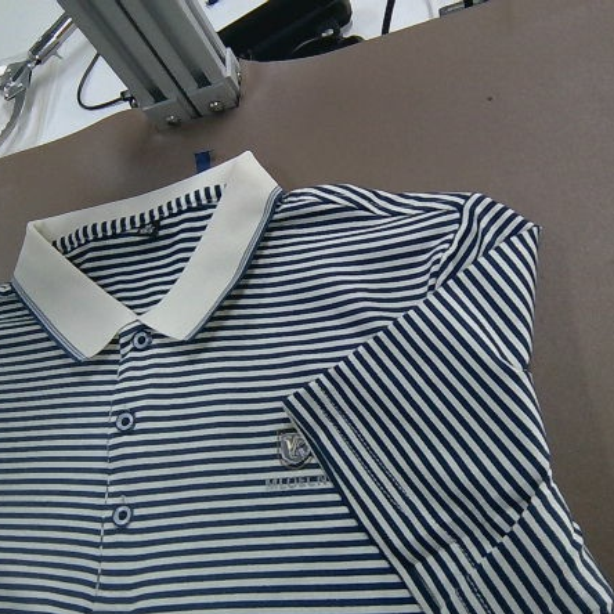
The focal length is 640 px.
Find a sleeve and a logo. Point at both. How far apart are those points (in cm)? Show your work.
Sleeve: pixel (423, 425), depth ≈ 30.2 cm
Logo: pixel (295, 450), depth ≈ 32.1 cm
Gap in the image plane ≈ 6.4 cm
Depth gap = 32.1 - 30.2 = 1.9 cm
Distance = √(gap in the image plane² + depth gap²) = √(6.4² + 1.9²) = 6.7 cm
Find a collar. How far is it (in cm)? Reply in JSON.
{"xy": [79, 314], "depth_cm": 39.4}
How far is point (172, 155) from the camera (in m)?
0.436
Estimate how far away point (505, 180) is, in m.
0.351
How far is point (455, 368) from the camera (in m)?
0.301
